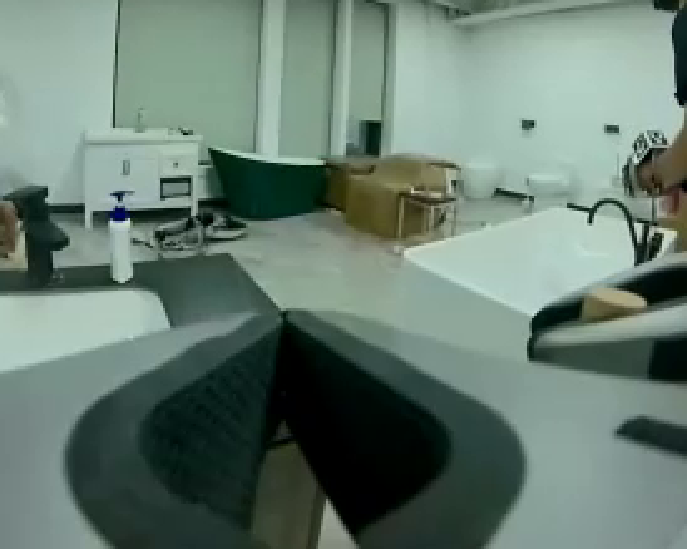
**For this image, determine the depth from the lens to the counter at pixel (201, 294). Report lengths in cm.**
In camera coordinates, the counter at pixel (201, 294) has a depth of 65 cm.

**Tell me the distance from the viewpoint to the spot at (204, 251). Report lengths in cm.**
The camera depth at the spot at (204, 251) is 256 cm.

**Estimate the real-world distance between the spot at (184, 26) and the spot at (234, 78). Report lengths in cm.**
The straight-line distance between the spot at (184, 26) and the spot at (234, 78) is 72 cm.

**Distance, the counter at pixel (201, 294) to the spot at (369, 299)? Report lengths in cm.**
The distance from the counter at pixel (201, 294) to the spot at (369, 299) is 164 cm.

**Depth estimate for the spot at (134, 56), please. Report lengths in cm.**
In this image, the depth of the spot at (134, 56) is roughly 257 cm.

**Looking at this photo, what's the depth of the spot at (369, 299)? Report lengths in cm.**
From the viewpoint of this photo, the spot at (369, 299) is 224 cm away.

